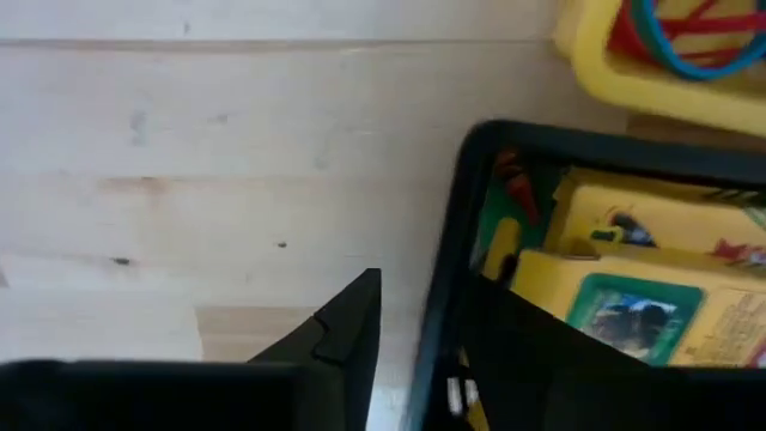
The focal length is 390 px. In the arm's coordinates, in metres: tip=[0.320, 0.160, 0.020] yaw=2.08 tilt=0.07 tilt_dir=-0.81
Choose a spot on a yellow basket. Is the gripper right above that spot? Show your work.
Yellow basket: pixel (724, 102)
Where the gripper would land: (421, 234)
Gap right in the picture ≈ 0.047 m
Gap up in the picture ≈ 0.052 m
Picture right, in the arm's axes = (cos(yaw), sin(yaw)) = (cos(2.08), sin(2.08)) = (-0.487, 0.873)
Picture up, in the arm's axes = (-sin(yaw), cos(yaw)) = (-0.873, -0.487)
Move = gap right × picture right + gap up × picture up = 0.047 × (-0.487, 0.873) + 0.052 × (-0.873, -0.487) = (-0.068, 0.016) m
Target = tip + move = (0.320, 0.160) + (-0.068, 0.016) = (0.252, 0.176) m
Distance to move = √((-0.068)² + 0.016²) = 0.070 m
Lined up (within 0.02 m)? 0.070 ≥ 0.02, so no
